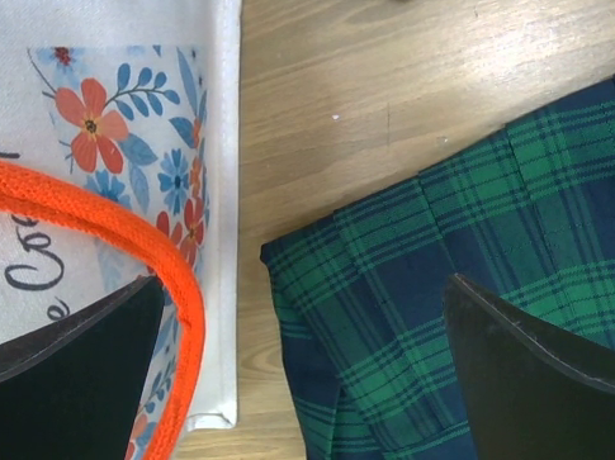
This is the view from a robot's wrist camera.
Prompt: How far is the orange handle seen at x=100, y=213 from the end effector fingertips?
Response: 7.7 cm

